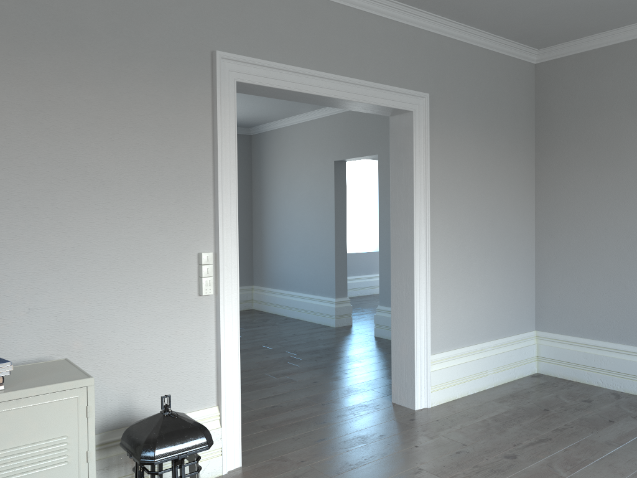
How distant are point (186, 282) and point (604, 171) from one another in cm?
334

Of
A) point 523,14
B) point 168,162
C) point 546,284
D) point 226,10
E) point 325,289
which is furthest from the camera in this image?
point 325,289

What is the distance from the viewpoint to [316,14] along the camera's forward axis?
10.7ft

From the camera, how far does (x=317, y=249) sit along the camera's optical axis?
7.19m

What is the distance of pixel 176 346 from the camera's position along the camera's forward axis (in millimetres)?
2759

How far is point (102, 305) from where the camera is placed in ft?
8.31

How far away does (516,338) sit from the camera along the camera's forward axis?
180 inches

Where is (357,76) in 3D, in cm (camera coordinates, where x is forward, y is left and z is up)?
(348, -25, 100)

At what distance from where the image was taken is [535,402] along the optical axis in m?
3.97

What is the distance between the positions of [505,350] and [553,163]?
5.27 ft

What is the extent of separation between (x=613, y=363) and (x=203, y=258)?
3.31 metres

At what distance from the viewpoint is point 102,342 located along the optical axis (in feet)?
8.32

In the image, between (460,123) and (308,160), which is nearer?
(460,123)

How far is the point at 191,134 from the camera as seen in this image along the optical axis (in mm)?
2792

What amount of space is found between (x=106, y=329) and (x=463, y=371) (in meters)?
2.65

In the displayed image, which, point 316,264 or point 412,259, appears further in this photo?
point 316,264

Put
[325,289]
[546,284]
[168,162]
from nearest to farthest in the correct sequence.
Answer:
[168,162] → [546,284] → [325,289]

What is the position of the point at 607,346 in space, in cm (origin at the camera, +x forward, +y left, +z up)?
(428, -224, -87)

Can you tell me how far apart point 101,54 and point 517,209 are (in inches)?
135

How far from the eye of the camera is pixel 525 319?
4696mm

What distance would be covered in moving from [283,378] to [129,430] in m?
2.46

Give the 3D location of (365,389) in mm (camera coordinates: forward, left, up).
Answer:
(4311, -367, -1207)
